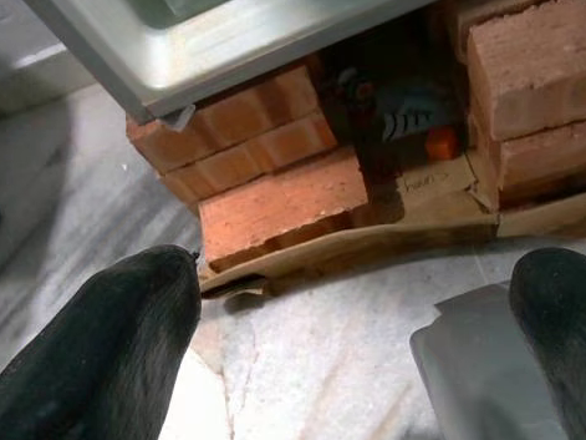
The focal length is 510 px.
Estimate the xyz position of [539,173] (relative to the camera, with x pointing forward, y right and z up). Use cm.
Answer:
(46.1, 22.9, 4.3)

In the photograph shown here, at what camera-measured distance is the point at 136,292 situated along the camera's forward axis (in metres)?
0.08

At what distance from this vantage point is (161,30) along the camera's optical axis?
19.84 inches

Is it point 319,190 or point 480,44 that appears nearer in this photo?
point 480,44

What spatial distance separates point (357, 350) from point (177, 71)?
32.7 centimetres

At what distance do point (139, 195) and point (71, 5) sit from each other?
39.4cm

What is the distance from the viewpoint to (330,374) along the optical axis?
1.726 ft

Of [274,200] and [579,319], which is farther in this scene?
[274,200]

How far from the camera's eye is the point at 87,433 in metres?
0.06

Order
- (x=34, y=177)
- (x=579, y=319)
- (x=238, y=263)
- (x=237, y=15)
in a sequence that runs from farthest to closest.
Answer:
(x=34, y=177)
(x=238, y=263)
(x=237, y=15)
(x=579, y=319)

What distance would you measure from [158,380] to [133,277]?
0.02 metres

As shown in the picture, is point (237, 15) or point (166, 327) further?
point (237, 15)

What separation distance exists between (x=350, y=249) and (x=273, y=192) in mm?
112

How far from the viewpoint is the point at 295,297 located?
1.927 ft

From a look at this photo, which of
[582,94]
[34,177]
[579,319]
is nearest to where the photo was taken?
[579,319]

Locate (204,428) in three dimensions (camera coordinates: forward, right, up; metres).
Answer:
(0.548, -0.096, -0.226)

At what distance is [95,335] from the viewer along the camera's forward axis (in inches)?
2.61

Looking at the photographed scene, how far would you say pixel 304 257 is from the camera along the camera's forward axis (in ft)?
1.83

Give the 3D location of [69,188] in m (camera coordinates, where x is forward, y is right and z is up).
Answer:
(0.846, -0.359, 0.049)

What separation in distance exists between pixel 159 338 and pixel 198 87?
0.43 meters

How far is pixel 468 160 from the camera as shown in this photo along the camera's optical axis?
58.3 centimetres

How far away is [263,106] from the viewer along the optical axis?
0.53m

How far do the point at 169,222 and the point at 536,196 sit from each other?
475mm
